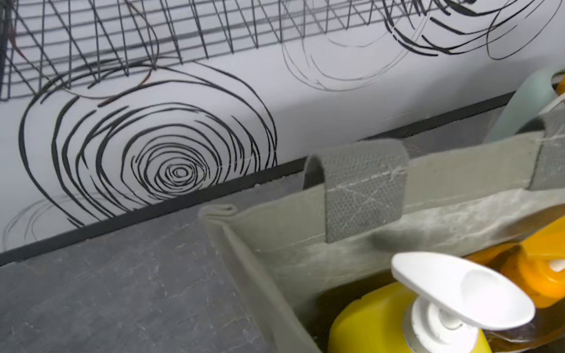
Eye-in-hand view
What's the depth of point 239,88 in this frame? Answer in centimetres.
45.1 cm
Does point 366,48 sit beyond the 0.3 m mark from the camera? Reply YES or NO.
YES
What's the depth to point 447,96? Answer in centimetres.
56.3 cm
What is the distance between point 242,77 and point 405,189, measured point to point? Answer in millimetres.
331 mm
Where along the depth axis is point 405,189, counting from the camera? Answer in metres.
0.148 m
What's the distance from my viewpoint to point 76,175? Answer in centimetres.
47.1 cm
